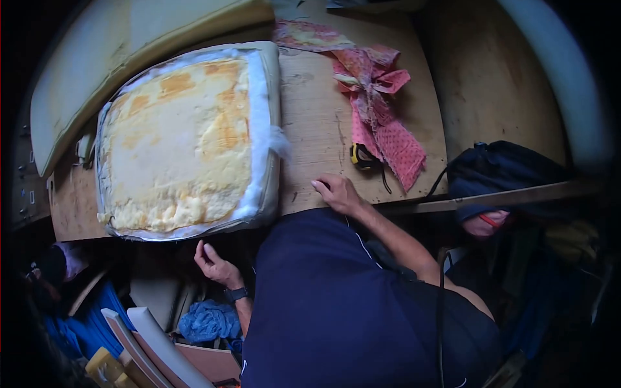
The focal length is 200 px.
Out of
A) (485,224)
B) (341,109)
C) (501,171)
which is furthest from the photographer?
(341,109)

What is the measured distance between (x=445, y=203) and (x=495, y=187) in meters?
0.19

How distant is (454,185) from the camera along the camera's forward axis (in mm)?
526

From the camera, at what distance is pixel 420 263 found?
36.8 cm

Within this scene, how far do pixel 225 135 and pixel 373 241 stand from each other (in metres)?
0.40

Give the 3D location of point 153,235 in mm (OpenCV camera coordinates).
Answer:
(-444, 84, 398)

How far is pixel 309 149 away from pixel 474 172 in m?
0.49

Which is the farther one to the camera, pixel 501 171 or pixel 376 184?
pixel 376 184

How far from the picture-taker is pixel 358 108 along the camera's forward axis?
1.707 feet

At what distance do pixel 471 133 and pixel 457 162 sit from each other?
0.21m

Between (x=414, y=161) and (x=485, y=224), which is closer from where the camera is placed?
(x=485, y=224)

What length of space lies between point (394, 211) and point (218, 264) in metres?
0.64

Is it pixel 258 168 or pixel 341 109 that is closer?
pixel 258 168

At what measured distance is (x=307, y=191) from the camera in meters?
0.57

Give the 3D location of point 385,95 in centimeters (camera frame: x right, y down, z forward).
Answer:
(19.9, -31.5, 48.8)

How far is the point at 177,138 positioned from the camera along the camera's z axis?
37.3 cm

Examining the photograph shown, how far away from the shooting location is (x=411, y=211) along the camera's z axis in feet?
2.24

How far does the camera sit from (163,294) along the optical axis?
3.943ft

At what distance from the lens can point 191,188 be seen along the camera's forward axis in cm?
39.7

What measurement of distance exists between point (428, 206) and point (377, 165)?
25.3 centimetres

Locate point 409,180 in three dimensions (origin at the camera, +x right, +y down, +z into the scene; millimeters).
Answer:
(296, -79, 586)

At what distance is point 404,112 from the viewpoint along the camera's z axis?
599mm

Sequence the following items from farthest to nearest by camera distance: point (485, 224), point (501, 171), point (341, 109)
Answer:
point (341, 109) > point (485, 224) > point (501, 171)
